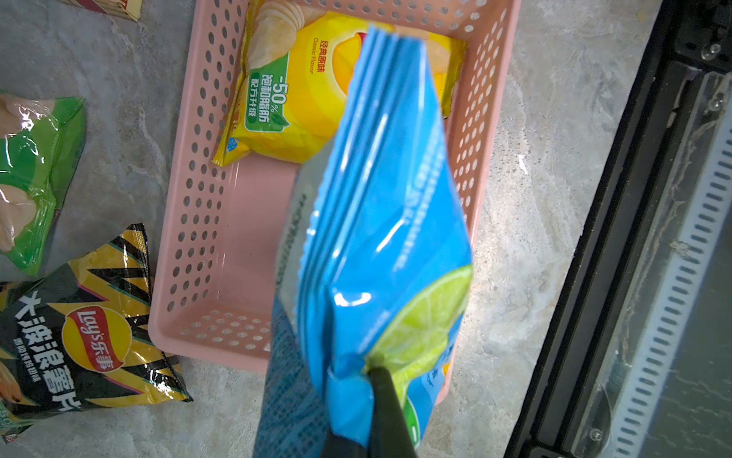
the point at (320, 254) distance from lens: 7 centimeters
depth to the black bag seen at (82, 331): 24 centimeters
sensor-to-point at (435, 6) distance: 25 centimeters
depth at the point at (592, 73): 29 centimeters
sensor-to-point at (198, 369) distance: 31 centimeters
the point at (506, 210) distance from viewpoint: 30 centimeters
